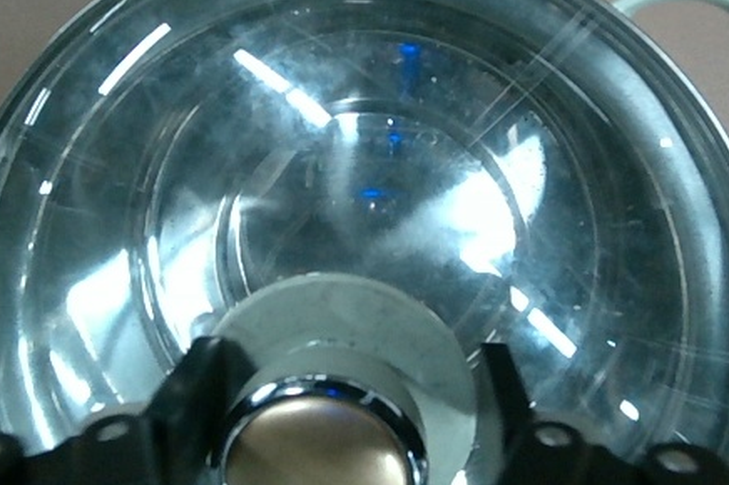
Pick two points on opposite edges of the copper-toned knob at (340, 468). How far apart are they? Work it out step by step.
Physical size ≈ 3.8 cm
Endpoints: (223, 468), (410, 468)
Size in the image = 410 − 223 = 187 px
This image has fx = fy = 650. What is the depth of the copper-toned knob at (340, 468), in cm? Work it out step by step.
Distance from the camera = focal length × physical size / size in the image = 650 × 3.8 / 187 = 13.2 cm
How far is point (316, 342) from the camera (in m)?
0.151
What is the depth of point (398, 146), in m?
0.275
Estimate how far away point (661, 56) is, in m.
0.170
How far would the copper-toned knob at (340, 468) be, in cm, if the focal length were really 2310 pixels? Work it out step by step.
Distance from the camera = focal length × physical size / size in the image = 2310 × 3.8 / 187 = 46.9 cm
